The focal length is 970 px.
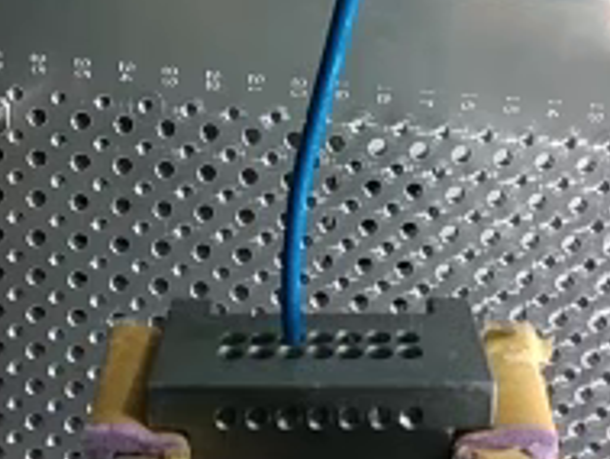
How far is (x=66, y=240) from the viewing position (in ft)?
1.550

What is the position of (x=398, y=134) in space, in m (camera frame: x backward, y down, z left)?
(-0.457, -0.045, -0.044)

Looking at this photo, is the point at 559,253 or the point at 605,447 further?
the point at 605,447

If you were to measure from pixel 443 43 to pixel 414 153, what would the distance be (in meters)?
0.054

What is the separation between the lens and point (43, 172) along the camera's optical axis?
461mm

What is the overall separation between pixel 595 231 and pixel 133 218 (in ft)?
0.736

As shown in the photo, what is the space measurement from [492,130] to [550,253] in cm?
6.9

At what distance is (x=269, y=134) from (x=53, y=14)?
0.111m

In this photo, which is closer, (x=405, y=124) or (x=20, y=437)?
(x=405, y=124)

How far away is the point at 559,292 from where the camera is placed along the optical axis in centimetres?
48.2

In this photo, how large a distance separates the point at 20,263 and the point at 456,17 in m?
0.239

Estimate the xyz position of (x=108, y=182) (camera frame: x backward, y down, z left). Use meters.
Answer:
(-0.463, -0.022, 0.094)

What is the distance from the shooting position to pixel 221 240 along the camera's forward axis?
474 mm

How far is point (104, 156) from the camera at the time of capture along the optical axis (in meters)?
0.459

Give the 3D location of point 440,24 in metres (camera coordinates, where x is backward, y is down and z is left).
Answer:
(-0.440, -0.093, -0.062)

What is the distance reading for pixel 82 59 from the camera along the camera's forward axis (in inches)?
17.51

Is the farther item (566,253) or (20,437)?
(20,437)

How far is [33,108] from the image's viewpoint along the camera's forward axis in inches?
17.79

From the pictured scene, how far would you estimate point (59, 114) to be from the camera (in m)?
0.452

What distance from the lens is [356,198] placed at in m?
0.467

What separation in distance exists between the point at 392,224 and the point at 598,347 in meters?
0.125
